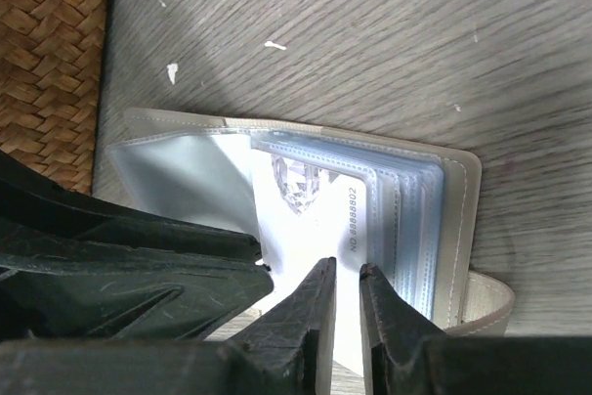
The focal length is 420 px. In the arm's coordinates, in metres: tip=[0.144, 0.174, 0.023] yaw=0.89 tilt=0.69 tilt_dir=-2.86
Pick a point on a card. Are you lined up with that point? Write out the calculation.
Card: pixel (310, 199)
Going straight down, the gripper lands at: (374, 248)
Gap right in the picture ≈ -0.022 m
Gap up in the picture ≈ 0.019 m
Picture right, in the arm's axes = (cos(yaw), sin(yaw)) = (cos(0.89), sin(0.89)) = (0.629, 0.777)
Picture up, in the arm's axes = (-sin(yaw), cos(yaw)) = (-0.777, 0.629)
Move = gap right · picture right + gap up · picture up = -0.022 · (0.629, 0.777) + 0.019 · (-0.777, 0.629) = (-0.029, -0.005) m
Target = tip + move = (0.144, 0.174) + (-0.029, -0.005) = (0.115, 0.169) m
Length of the move = √((-0.029)² + (-0.005)²) = 0.029 m
Lined up (within 0.02 m)? 0.029 ≥ 0.02, so no
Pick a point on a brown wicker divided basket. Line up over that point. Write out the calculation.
Brown wicker divided basket: pixel (24, 24)
Going straight down, the gripper lands at: (374, 248)
Gap right in the picture ≈ -0.140 m
Gap up in the picture ≈ 0.076 m
Picture right, in the arm's axes = (cos(yaw), sin(yaw)) = (cos(0.89), sin(0.89)) = (0.629, 0.777)
Picture up, in the arm's axes = (-sin(yaw), cos(yaw)) = (-0.777, 0.629)
Move = gap right · picture right + gap up · picture up = -0.140 · (0.629, 0.777) + 0.076 · (-0.777, 0.629) = (-0.147, -0.061) m
Target = tip + move = (0.144, 0.174) + (-0.147, -0.061) = (-0.003, 0.113) m
Length of the move = √((-0.147)² + (-0.061)²) = 0.159 m
Already lined up (within 0.02 m)? 0.159 ≥ 0.02, so no
